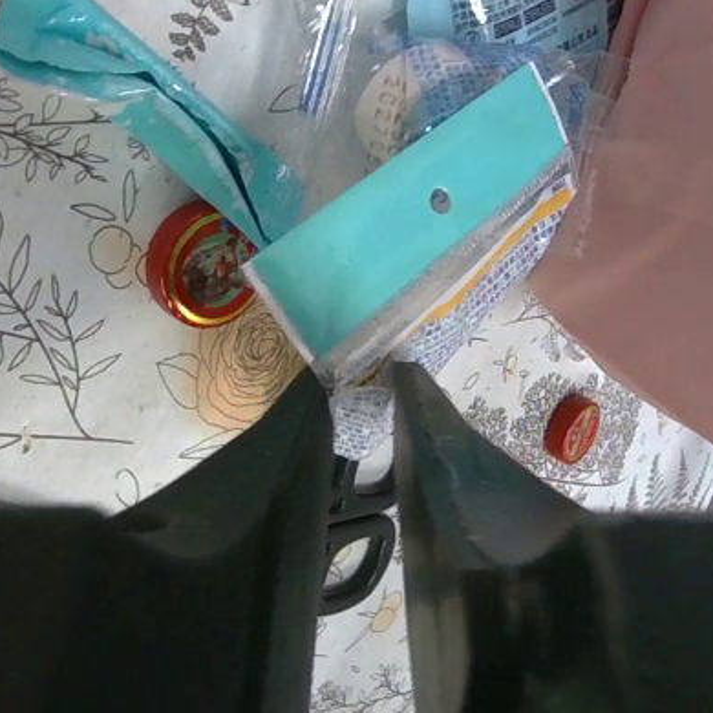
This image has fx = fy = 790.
The red round tin is roughly 25 millimetres across.
Of the crumpled teal wrapper and the red round tin, the camera is closer to the crumpled teal wrapper.
Measured from the camera, the teal-carded packet is 127 millimetres away.
